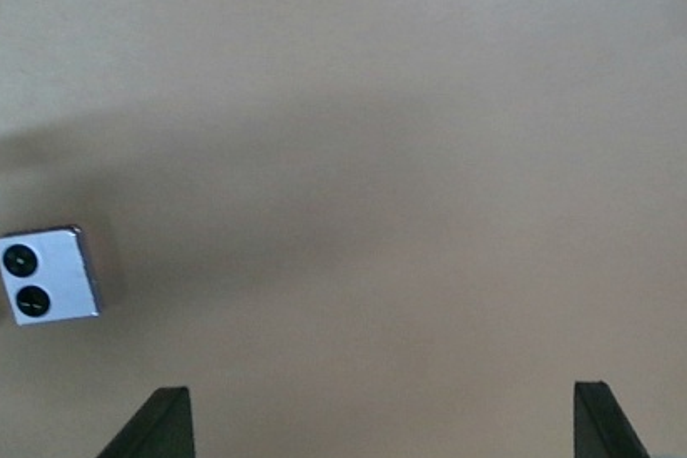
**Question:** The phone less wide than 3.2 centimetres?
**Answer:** nope

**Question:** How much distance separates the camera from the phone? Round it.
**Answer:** 57 centimetres

